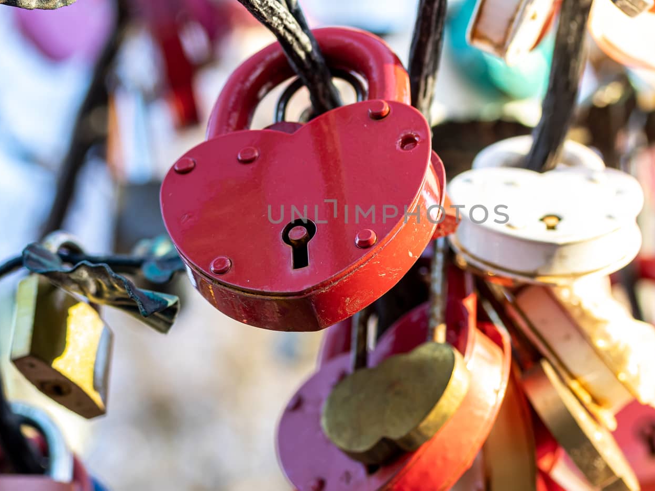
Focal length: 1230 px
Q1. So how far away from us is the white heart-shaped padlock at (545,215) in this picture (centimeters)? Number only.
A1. 41.7

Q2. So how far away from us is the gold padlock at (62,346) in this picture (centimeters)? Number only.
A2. 42.5

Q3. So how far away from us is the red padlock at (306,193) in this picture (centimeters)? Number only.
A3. 35.8

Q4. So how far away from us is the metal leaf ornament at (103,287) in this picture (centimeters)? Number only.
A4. 40.8

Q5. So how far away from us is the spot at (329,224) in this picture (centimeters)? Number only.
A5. 35.2

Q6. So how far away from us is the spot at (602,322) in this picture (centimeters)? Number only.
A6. 45.0

